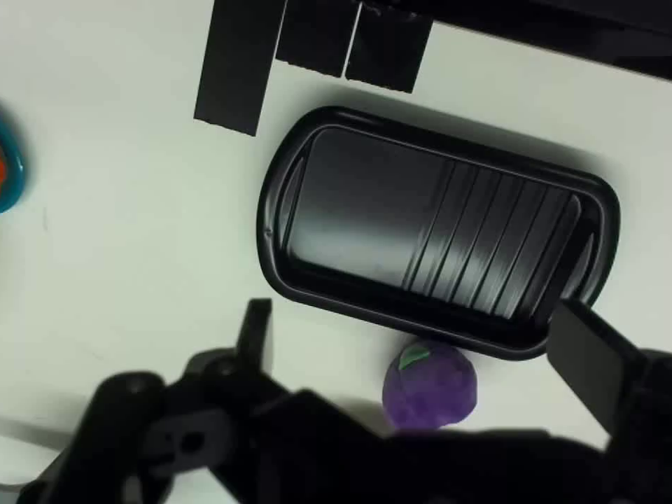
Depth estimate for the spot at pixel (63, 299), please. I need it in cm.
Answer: 46.1 centimeters
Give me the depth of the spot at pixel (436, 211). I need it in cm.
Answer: 40.1 centimeters
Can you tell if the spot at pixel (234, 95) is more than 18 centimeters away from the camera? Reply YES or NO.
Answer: YES
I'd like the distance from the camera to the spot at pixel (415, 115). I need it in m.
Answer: 0.380 meters
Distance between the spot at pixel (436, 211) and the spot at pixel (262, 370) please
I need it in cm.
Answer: 30.3 centimeters
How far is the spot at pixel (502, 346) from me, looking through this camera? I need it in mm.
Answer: 416 millimeters
